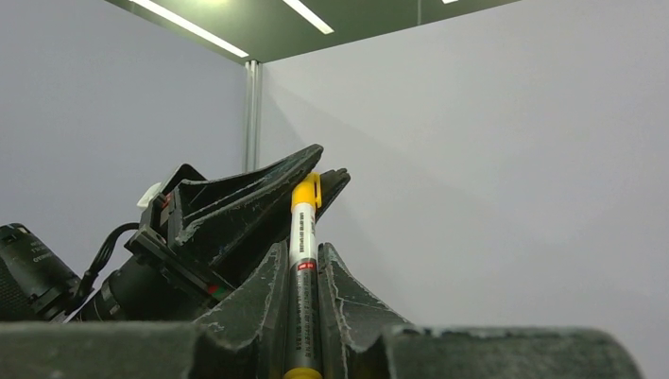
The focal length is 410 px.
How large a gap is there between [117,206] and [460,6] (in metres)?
1.783

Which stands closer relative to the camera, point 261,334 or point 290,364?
point 261,334

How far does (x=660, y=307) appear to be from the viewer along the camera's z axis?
0.594 m

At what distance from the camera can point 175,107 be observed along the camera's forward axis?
0.834 meters

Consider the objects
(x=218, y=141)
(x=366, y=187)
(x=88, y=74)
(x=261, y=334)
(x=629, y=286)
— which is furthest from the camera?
(x=218, y=141)

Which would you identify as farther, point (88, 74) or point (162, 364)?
point (88, 74)

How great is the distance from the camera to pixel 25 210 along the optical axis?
58.9cm

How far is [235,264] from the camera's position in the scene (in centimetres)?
20.6

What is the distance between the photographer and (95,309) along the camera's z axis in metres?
0.214

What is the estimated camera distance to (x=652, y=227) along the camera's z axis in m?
0.604

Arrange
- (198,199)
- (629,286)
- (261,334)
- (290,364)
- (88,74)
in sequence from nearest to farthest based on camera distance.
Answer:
(261,334), (290,364), (198,199), (629,286), (88,74)

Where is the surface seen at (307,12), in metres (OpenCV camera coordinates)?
(-0.160, -1.024, 2.392)

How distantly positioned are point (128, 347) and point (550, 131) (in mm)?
747

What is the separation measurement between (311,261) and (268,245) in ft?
0.261

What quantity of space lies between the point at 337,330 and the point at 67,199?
721mm

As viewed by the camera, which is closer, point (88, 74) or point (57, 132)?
point (57, 132)

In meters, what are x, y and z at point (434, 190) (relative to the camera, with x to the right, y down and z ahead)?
(0.182, 0.002, 0.767)

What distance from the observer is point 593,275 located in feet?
2.084

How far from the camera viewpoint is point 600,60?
0.649 m

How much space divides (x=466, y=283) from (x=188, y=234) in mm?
636

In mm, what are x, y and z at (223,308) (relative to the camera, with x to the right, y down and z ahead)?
(-24, 25, 84)

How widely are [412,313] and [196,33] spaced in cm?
218.3

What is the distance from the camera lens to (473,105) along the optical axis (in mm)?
740
